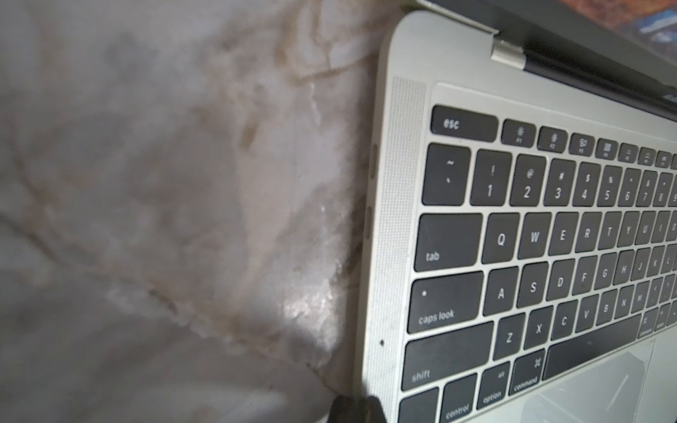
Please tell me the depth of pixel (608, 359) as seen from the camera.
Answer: Approximately 16.9 centimeters.
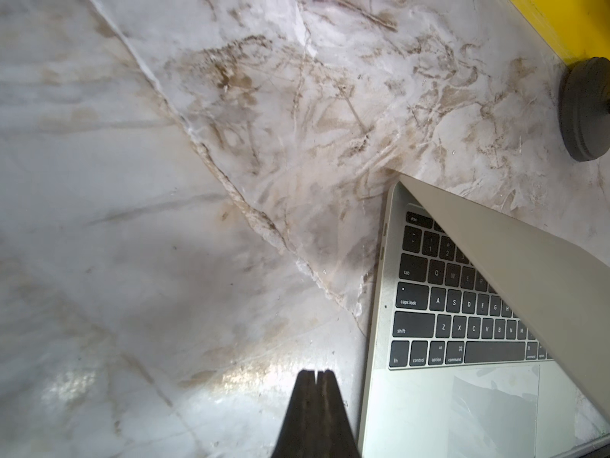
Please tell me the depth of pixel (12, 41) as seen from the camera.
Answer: Approximately 10.7 centimeters.
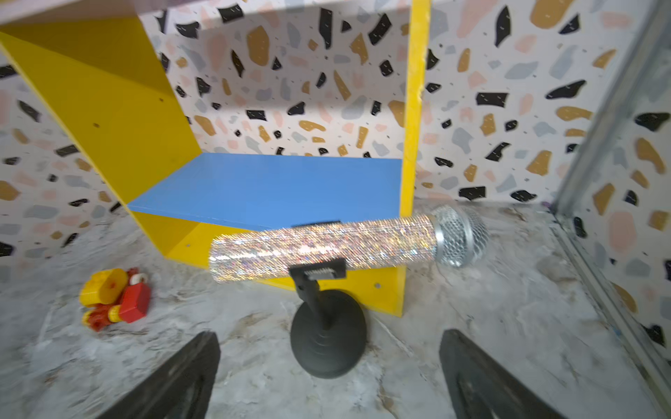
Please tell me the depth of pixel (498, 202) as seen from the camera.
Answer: Approximately 53.4 centimeters.
